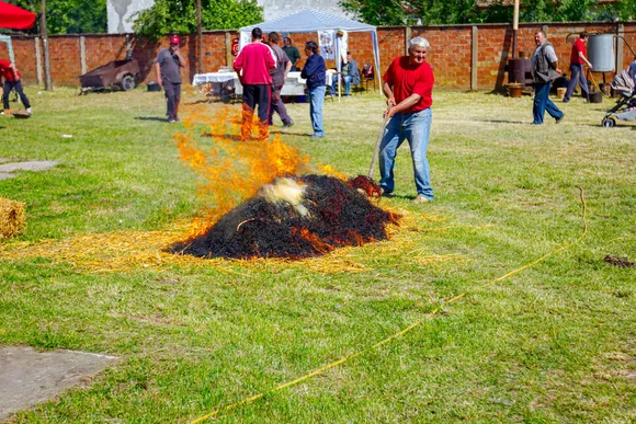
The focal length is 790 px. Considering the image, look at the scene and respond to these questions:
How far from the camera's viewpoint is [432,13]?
112 feet

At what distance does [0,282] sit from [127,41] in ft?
101

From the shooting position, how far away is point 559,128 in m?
17.0

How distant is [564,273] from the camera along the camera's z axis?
21.0 feet

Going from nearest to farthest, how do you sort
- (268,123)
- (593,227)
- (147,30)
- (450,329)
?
(450,329) < (593,227) < (268,123) < (147,30)

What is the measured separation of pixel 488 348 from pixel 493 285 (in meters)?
1.37

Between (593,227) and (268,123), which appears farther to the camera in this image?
(268,123)

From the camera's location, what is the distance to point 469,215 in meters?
8.71

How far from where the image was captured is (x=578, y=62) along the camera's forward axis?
24807mm

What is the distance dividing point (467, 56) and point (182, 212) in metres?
22.7

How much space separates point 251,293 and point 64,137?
1181cm

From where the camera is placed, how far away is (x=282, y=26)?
27251mm

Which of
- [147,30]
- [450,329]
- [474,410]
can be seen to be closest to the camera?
[474,410]

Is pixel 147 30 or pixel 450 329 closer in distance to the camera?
pixel 450 329

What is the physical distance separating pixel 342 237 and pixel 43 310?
2910 millimetres

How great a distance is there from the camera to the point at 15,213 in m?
7.76

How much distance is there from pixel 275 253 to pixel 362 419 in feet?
10.3

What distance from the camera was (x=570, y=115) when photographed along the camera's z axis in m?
20.3

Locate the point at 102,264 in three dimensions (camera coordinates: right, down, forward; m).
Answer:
(-1.83, 0.45, 6.75)

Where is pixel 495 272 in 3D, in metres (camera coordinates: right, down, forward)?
(1.44, 0.49, 6.45)

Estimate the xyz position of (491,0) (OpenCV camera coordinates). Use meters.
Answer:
(8.21, -10.00, 37.56)

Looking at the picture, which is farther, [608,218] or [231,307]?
[608,218]

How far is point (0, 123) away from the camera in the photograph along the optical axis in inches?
792
